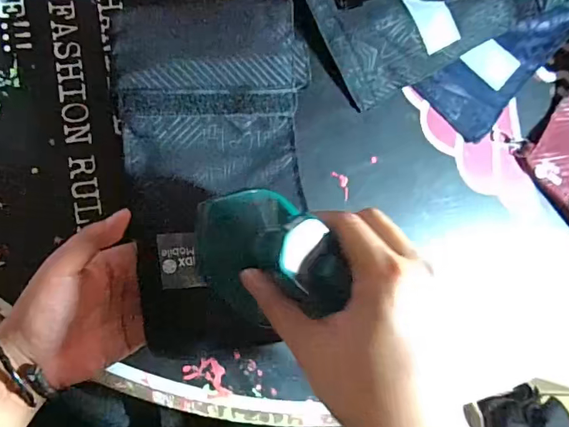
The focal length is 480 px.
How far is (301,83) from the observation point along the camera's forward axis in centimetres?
39.8

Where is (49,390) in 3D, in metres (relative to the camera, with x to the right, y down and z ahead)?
(-0.159, 0.121, 0.309)

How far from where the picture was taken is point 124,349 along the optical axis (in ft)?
1.161

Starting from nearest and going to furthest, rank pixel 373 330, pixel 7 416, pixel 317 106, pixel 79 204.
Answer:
pixel 373 330
pixel 7 416
pixel 79 204
pixel 317 106

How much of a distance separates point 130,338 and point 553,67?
474 mm

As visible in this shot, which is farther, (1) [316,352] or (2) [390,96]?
(2) [390,96]

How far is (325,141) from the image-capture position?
1.452ft

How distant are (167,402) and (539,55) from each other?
0.469 metres

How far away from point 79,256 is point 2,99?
0.173 metres

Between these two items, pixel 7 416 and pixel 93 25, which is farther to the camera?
pixel 93 25

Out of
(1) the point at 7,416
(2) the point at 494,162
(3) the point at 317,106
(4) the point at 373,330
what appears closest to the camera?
(4) the point at 373,330

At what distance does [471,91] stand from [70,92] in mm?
367

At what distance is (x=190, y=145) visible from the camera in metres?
0.369

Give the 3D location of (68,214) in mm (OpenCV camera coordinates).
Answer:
(-178, 1, 376)

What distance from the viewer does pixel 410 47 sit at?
1.514ft

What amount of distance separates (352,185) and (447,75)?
0.466 feet

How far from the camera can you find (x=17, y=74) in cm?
37.4

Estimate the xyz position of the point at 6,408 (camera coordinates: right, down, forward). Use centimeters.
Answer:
(-18.4, 13.0, 29.7)

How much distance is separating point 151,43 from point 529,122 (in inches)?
14.41

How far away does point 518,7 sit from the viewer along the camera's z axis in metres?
0.495

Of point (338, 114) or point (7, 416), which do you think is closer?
point (7, 416)

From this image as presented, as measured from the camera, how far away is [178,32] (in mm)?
367

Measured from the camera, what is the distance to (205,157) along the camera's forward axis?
37.3 cm
